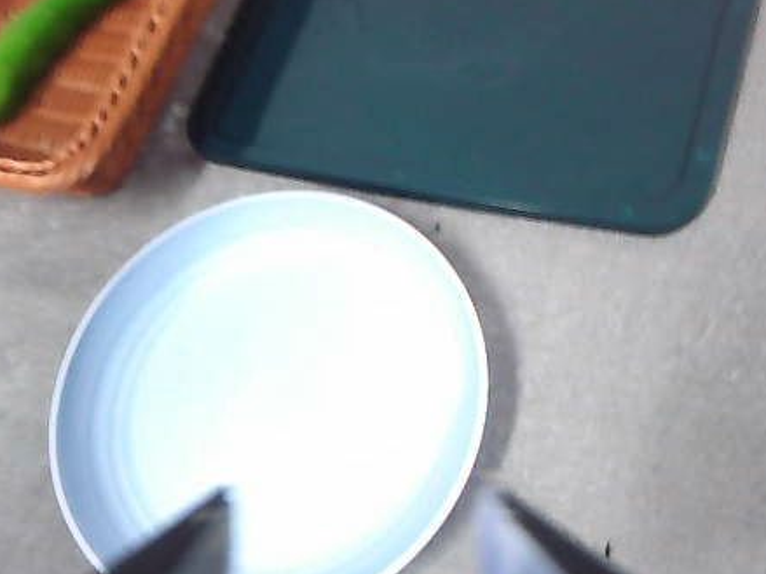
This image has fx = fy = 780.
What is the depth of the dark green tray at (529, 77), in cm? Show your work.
Actual span ~ 26.7 cm
Edge pixels: (236, 21), (733, 96)
Apparent span = sqrt((733 - 236)**2 + (96 - 21)**2) = 503 px
Depth = focal length * actual span / apparent span = 780 * 26.7 / 503 = 41.4 cm
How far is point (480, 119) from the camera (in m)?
0.388
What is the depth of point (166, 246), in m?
0.407
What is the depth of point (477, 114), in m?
0.390
